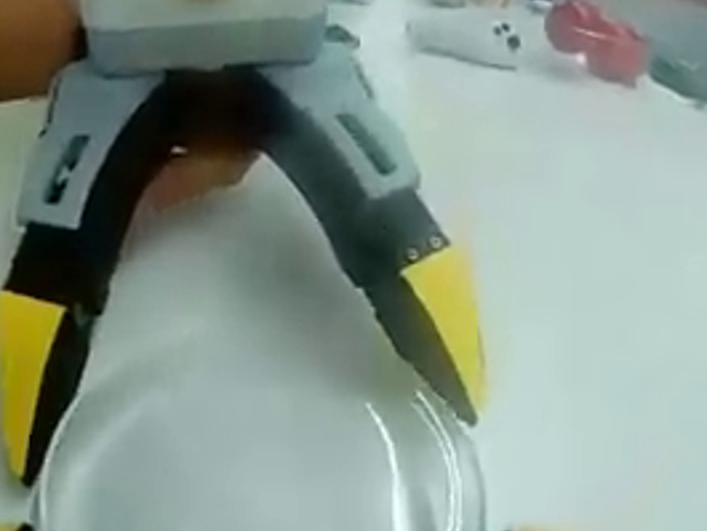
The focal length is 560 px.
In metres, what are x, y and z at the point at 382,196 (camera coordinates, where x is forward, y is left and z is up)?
(0.164, -0.009, 0.020)

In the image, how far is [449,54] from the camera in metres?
0.560

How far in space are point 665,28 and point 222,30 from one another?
2.786 ft

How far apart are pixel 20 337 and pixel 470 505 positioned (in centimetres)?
12.5

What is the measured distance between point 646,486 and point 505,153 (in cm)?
24.2

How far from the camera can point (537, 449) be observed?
15.6 centimetres

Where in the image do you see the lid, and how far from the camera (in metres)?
(257,494), 0.133 metres

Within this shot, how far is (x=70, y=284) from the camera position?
133mm

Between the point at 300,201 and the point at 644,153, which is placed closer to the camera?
the point at 300,201

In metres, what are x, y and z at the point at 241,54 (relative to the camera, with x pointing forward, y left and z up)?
(0.166, 0.034, 0.067)

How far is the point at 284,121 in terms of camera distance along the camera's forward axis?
0.178 metres

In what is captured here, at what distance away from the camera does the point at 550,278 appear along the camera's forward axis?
0.231 meters

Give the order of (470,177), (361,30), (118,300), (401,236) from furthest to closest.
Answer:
1. (361,30)
2. (470,177)
3. (118,300)
4. (401,236)

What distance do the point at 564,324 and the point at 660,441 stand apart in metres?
0.061

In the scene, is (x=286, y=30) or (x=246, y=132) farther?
(x=246, y=132)

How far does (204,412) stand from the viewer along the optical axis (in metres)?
0.152

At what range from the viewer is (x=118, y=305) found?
0.184 meters

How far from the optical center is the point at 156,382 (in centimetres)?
15.8
